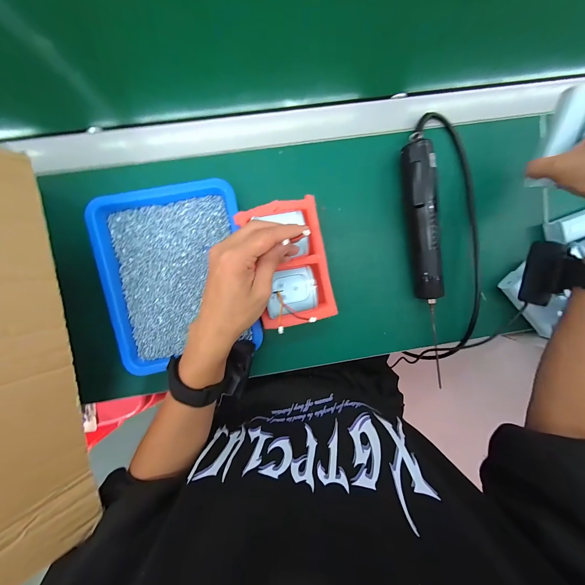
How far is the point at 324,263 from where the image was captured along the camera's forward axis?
32.8 cm

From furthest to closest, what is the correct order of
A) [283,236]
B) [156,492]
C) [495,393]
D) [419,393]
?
[419,393] > [495,393] > [156,492] > [283,236]

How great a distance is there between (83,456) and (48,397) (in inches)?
2.92

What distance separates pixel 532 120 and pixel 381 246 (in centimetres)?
28.5

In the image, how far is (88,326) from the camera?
13.49 inches

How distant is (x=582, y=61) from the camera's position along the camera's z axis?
4.641 ft

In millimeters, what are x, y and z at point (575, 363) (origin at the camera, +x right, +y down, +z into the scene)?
(274, 69, 263)

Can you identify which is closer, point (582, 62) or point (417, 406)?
point (417, 406)

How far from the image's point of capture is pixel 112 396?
350 millimetres

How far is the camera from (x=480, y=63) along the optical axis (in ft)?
5.728

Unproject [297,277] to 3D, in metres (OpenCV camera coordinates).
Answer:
(0.006, -0.017, 0.305)

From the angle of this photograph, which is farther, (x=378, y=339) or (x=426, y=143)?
(x=378, y=339)

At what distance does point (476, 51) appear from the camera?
1.701m

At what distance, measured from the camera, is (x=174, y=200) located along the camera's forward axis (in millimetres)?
336

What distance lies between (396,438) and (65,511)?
1.068ft

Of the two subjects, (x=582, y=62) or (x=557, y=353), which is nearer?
(x=557, y=353)

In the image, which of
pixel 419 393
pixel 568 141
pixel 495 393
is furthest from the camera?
pixel 419 393

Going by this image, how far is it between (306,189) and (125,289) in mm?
277

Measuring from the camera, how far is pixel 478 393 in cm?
60.1

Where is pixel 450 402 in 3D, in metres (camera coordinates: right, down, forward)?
(0.380, 0.264, 0.652)

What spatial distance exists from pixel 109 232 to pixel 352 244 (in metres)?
0.316

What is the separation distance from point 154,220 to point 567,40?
2289mm

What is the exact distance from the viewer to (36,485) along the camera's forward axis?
0.241 metres
